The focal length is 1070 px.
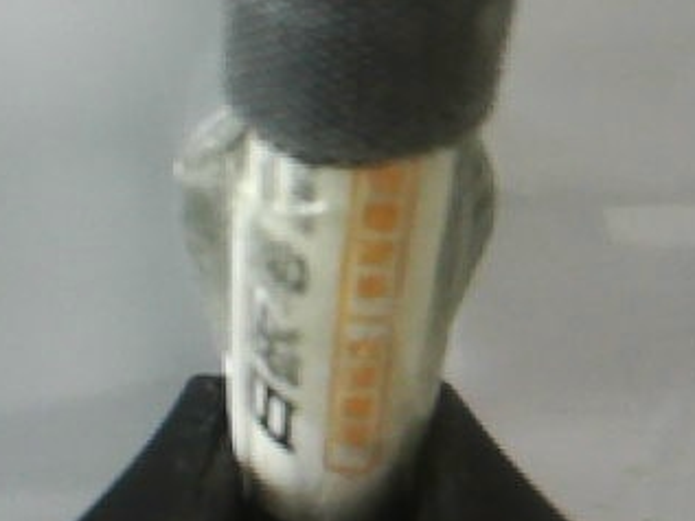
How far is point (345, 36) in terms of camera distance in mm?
70

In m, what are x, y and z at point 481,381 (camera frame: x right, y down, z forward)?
(0.016, 0.015, 0.131)

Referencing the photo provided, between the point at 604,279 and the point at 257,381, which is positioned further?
the point at 604,279

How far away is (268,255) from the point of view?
0.09m

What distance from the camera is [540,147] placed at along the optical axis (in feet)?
0.35

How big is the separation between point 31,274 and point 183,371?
21 millimetres

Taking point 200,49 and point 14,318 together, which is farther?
point 14,318

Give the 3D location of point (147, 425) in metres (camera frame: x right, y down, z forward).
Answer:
(-0.024, 0.020, 0.132)

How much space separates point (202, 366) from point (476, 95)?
0.202 ft

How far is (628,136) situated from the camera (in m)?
0.11

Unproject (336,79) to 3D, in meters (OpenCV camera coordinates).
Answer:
(-0.001, -0.012, 0.072)

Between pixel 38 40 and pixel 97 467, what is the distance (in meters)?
0.06

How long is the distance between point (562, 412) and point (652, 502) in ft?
0.08

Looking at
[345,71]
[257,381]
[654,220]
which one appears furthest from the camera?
[654,220]

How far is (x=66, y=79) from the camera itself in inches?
3.95

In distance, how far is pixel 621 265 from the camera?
11.9 centimetres

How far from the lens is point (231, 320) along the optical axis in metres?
0.10

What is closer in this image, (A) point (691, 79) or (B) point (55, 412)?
(A) point (691, 79)

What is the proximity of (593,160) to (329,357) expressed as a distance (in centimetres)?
3.7

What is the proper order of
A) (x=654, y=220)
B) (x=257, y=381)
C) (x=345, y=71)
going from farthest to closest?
(x=654, y=220), (x=257, y=381), (x=345, y=71)

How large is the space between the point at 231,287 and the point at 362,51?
1.21 inches

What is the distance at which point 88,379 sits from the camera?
0.415 ft

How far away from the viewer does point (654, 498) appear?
0.479 feet
